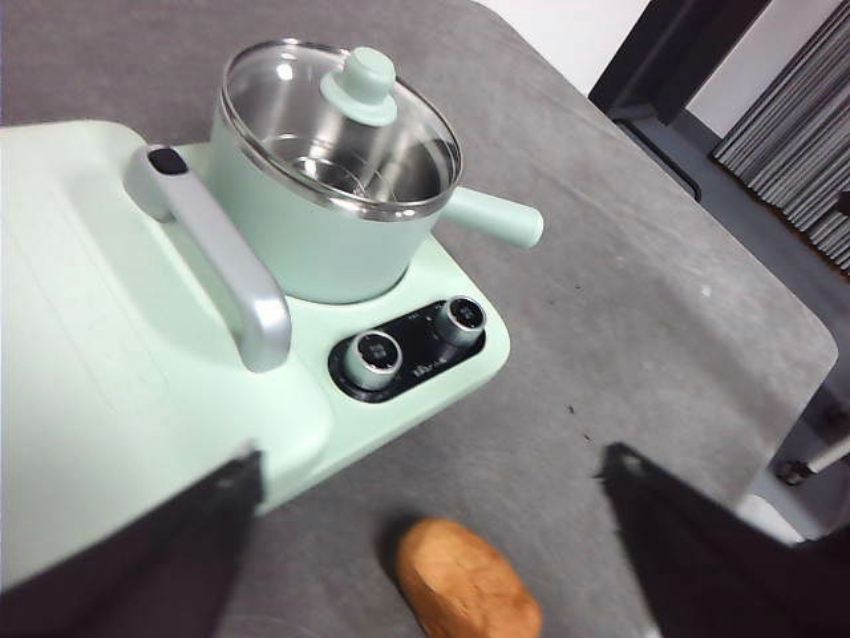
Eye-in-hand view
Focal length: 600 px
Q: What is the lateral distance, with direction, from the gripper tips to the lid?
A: 70 millimetres to the left.
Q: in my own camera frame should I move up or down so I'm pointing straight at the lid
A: Up, in its own frame.
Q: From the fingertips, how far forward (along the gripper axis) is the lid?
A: I'd say 288 millimetres.
